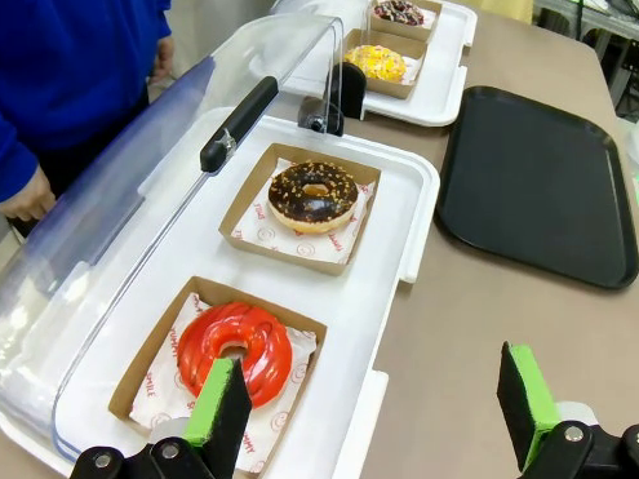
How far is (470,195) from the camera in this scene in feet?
1.772

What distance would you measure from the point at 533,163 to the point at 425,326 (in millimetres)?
315

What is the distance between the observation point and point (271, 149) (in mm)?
523

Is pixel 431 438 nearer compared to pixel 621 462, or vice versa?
pixel 621 462

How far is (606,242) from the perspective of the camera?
19.98 inches

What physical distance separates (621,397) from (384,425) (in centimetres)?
24.5

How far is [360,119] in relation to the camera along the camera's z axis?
0.619 m

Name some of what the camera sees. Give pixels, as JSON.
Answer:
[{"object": "raised lid", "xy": [119, 229]}]

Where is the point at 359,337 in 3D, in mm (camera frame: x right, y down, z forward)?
(35, 88, 411)

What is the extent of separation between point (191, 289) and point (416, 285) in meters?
0.215

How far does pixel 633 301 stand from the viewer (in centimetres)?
45.1

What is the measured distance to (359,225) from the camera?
491 mm

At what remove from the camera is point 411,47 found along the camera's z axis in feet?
2.511

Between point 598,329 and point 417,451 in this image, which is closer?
point 417,451

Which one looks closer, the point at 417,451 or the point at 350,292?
the point at 417,451

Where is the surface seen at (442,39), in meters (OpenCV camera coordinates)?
(0.227, -0.371, 0.795)

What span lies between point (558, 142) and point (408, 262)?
0.367m

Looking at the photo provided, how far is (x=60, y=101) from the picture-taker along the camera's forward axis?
556 millimetres
